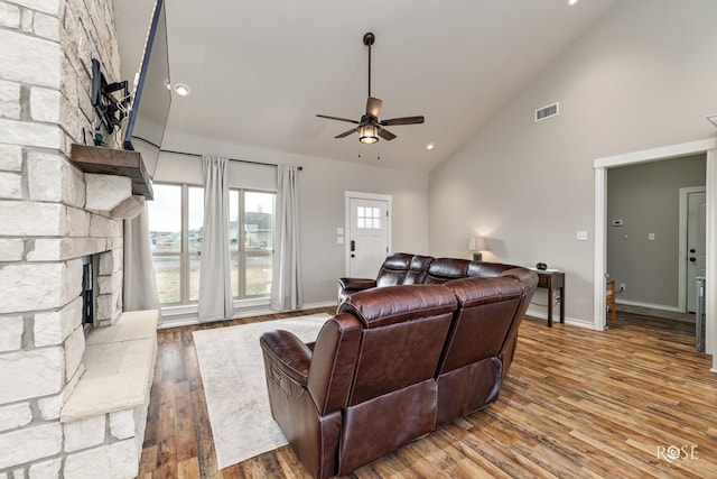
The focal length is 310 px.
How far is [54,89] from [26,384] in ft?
4.32

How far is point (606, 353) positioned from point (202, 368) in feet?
13.5

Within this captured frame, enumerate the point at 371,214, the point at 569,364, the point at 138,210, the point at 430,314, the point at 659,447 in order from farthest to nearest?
the point at 371,214, the point at 569,364, the point at 138,210, the point at 659,447, the point at 430,314

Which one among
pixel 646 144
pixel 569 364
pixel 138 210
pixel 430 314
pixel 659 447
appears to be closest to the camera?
pixel 430 314

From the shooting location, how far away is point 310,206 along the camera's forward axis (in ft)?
17.3

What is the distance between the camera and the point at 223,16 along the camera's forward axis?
2.95m

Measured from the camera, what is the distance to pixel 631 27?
149 inches

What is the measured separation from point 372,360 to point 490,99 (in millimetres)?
5051

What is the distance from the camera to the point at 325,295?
5.41 meters

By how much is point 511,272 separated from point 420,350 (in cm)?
111

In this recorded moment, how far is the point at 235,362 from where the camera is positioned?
304cm

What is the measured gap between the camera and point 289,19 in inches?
122

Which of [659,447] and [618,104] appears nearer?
[659,447]

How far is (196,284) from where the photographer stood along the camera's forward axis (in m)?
4.51

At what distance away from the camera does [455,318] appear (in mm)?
1634

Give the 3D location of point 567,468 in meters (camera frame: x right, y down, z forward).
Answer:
(1.11, 1.21, 1.62)

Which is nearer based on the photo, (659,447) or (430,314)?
(430,314)

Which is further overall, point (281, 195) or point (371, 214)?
point (371, 214)

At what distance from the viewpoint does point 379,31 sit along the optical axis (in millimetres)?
3430

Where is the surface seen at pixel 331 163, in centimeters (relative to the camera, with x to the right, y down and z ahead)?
(-49, -137, 550)

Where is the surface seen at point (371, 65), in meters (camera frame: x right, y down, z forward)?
(0.16, -2.17, 3.82)

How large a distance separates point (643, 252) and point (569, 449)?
528cm

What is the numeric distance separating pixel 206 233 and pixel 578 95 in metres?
5.57
